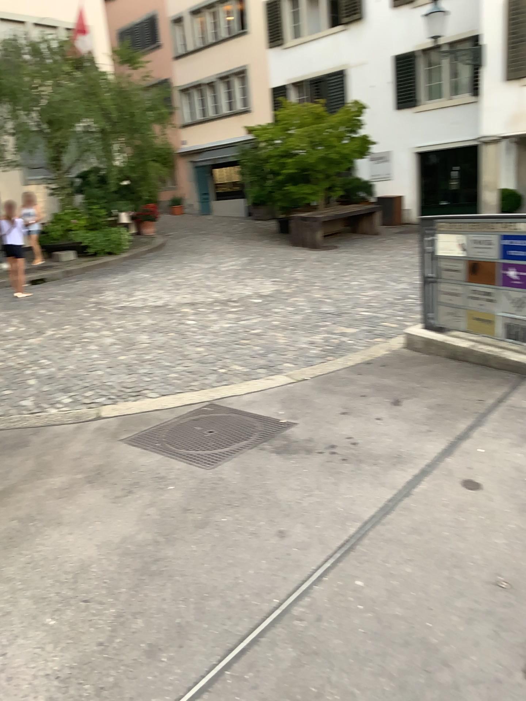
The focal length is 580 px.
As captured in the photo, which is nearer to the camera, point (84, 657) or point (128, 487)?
point (84, 657)

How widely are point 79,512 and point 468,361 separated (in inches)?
128

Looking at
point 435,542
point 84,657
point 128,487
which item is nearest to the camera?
point 84,657

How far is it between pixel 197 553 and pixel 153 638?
0.48 m

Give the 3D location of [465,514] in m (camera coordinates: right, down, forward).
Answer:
(0.87, 0.72, 2.52)

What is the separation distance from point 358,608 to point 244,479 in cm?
115

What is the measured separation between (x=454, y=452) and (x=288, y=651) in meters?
1.64

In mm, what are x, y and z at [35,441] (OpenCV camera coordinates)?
(-1502, 608, 3834)

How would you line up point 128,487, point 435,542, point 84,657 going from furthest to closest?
point 128,487 > point 435,542 > point 84,657

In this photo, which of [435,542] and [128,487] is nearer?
[435,542]

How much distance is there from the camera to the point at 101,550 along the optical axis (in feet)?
8.16

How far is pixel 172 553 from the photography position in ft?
7.96

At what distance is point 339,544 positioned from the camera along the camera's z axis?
2.39 m

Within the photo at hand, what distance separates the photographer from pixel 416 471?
2961 mm

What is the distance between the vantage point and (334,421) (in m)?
3.78

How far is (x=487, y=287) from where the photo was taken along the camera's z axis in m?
4.49

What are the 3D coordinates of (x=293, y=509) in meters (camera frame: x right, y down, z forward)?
(0.13, 0.75, 2.70)

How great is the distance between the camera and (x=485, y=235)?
4.48m

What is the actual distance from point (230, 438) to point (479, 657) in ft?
6.97

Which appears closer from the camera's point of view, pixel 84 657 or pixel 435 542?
pixel 84 657

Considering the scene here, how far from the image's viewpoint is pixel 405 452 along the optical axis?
3.20 metres

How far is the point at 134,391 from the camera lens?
4770 mm

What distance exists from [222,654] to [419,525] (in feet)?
3.36
